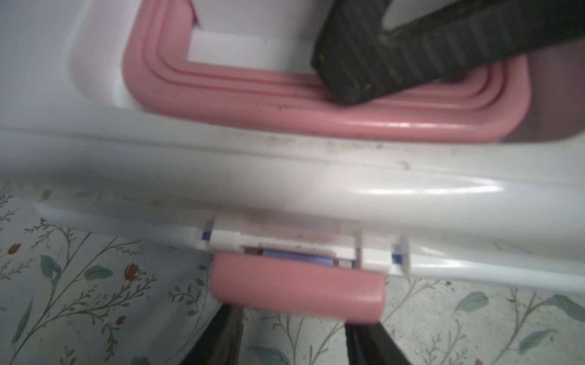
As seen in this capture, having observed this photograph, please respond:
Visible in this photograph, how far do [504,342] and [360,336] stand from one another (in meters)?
0.15

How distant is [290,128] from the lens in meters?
0.06

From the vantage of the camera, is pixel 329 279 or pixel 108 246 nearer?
pixel 329 279

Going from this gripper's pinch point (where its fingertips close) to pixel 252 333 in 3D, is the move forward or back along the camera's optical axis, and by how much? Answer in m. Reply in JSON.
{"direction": "back", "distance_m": 0.027}

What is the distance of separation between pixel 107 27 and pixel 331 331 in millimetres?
119

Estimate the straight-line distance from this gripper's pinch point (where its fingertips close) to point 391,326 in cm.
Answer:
9.5

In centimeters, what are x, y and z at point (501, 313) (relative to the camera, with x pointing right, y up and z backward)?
(14.6, -8.6, -14.3)

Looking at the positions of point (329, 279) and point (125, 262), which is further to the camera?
point (125, 262)

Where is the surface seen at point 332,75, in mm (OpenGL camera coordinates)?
(10, 24, -50)

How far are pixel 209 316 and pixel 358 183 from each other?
0.16 m

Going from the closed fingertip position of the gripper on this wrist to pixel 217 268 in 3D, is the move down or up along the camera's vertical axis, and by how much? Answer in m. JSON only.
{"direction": "up", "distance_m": 0.027}

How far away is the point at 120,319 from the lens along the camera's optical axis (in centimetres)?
15.0

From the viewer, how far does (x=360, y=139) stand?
0.183 feet

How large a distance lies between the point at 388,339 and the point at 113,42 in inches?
4.82

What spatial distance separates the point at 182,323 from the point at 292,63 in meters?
0.17

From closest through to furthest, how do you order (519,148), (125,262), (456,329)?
(519,148), (456,329), (125,262)

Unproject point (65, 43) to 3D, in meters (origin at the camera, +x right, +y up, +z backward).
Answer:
(-0.066, 0.038, -0.059)

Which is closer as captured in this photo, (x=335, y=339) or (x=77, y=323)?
(x=335, y=339)

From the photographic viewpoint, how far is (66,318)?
15.1 cm

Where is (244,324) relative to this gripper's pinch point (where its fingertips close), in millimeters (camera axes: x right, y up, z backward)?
(-33, -41, -48)

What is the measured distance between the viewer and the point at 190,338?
0.474 feet

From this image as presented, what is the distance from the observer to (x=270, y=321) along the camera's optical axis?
0.15 metres

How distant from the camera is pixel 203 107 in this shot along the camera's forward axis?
0.06 meters

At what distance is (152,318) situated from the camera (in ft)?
0.49

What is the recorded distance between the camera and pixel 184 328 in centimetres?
14.7

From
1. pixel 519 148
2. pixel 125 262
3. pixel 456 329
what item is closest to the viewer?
pixel 519 148

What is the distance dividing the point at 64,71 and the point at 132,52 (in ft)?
0.06
